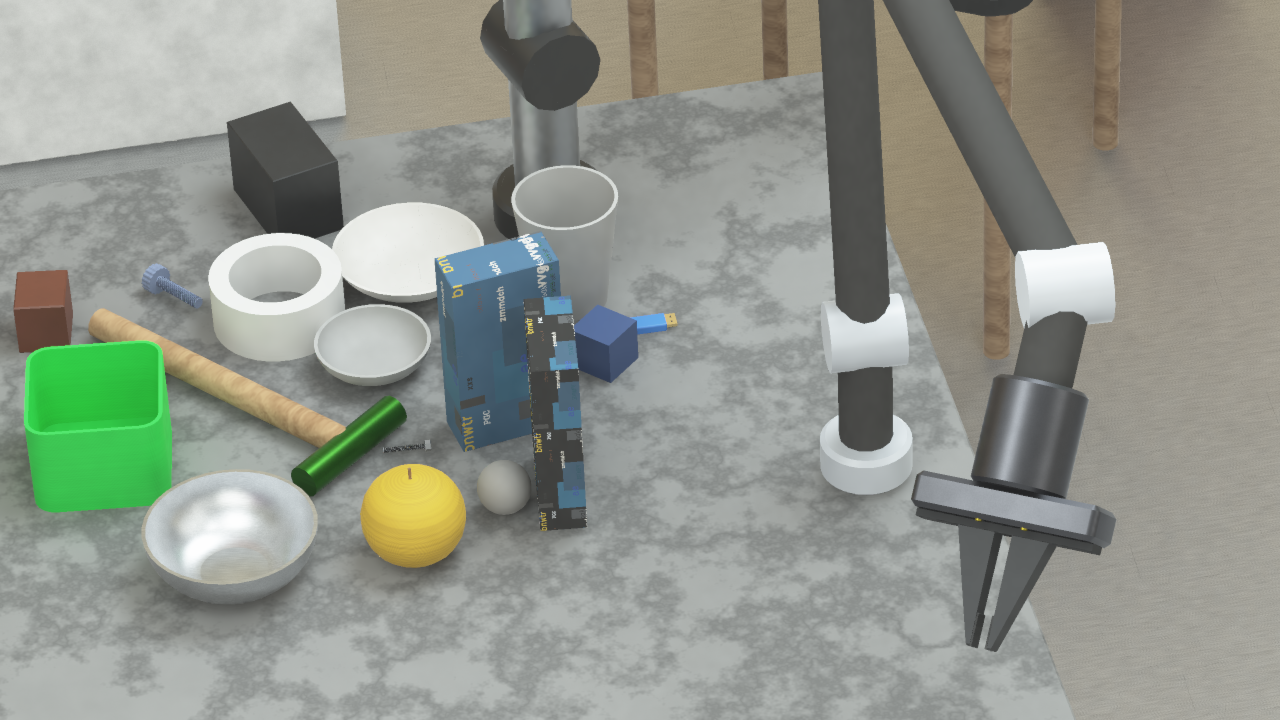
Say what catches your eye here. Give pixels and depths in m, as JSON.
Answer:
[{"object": "plug", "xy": [655, 322], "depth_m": 4.358}, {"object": "bolt", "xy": [162, 282], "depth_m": 4.411}]

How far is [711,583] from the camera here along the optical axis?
4.12 m

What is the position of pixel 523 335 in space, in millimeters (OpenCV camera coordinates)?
(-91, -19, 4200)

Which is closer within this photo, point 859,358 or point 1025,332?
point 1025,332

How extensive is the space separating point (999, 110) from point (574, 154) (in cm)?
71.3

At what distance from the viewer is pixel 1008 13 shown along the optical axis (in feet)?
17.24

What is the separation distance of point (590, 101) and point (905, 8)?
6.800 ft

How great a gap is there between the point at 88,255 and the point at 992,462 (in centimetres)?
107.4

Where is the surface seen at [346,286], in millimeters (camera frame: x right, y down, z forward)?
(-242, -61, 4423)

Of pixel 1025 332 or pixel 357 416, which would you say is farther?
pixel 357 416

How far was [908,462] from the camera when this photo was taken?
13.753ft

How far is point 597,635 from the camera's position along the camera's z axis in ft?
13.37

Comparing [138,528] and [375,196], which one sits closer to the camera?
[138,528]

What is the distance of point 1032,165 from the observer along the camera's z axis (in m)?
3.75

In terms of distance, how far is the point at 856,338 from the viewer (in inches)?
161.54

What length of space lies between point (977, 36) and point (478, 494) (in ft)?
6.32

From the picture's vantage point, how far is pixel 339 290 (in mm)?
4355

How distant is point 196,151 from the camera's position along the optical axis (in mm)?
5861
